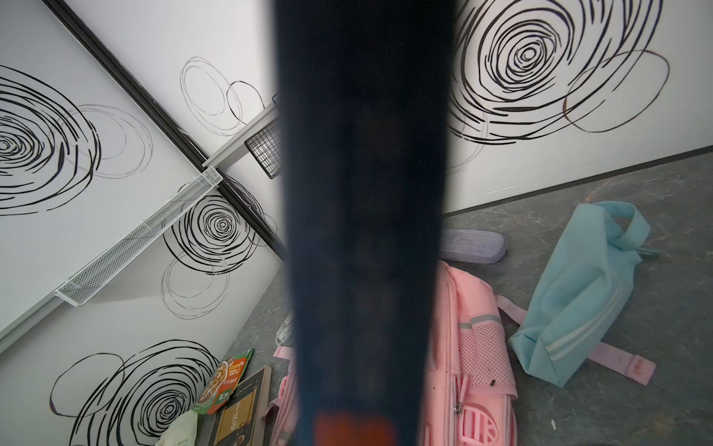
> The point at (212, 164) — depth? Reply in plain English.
Judging by eye, the point at (212, 164) is 82.0 centimeters from the camera.
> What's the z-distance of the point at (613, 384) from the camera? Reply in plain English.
The image puts the point at (613, 384) at a depth of 26.6 centimeters.
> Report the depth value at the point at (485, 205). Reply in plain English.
The estimated depth of the point at (485, 205) from the camera is 58.8 centimeters.
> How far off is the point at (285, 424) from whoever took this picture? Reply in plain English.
In this image, the depth of the point at (285, 424) is roughly 43.2 centimeters.
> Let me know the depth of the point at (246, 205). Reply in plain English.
From the viewpoint of this photo, the point at (246, 205) is 94.3 centimeters away.
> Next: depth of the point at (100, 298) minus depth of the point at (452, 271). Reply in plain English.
Relative to the camera, the point at (100, 298) is deeper than the point at (452, 271) by 19.8 centimeters.
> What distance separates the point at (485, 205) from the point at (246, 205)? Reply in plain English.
The 3D distance between the point at (485, 205) and the point at (246, 205) comes to 79.5 centimeters.
